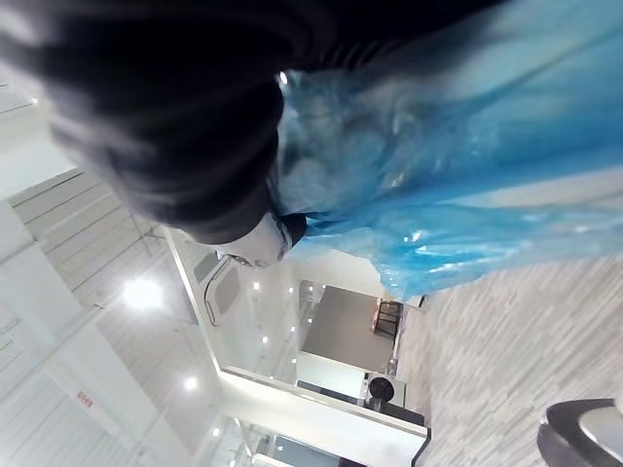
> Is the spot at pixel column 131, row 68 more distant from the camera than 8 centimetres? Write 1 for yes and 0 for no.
0
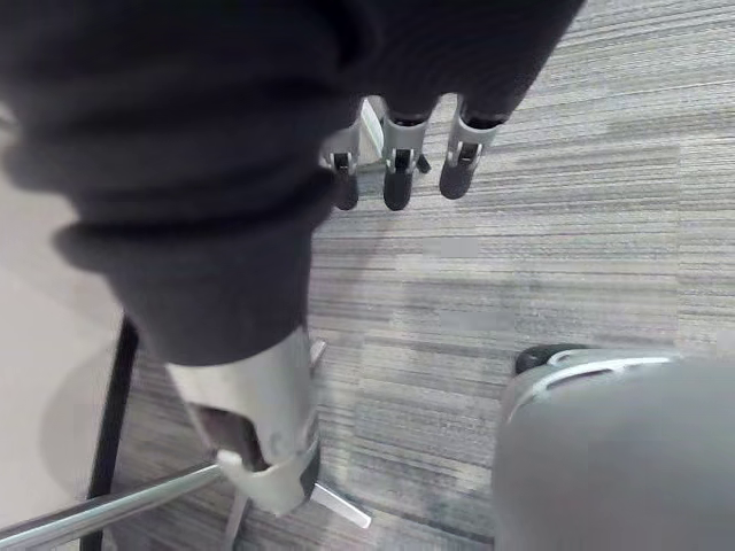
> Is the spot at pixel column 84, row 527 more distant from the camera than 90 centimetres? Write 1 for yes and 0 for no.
0
